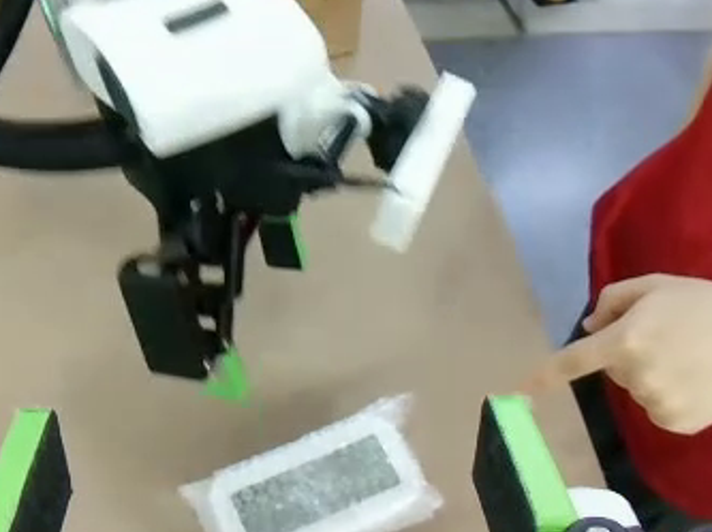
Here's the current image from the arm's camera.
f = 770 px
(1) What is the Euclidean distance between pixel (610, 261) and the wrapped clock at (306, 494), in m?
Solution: Somewhere around 0.412m.
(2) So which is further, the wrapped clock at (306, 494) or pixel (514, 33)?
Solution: Pixel (514, 33), by depth.
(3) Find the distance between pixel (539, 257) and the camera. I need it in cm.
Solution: It's about 189.1cm away.
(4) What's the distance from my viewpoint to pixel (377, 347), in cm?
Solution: The camera is 63.9cm from pixel (377, 347).
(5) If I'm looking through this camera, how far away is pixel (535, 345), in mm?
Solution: I'd estimate 656mm.
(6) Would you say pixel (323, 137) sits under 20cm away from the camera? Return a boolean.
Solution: False
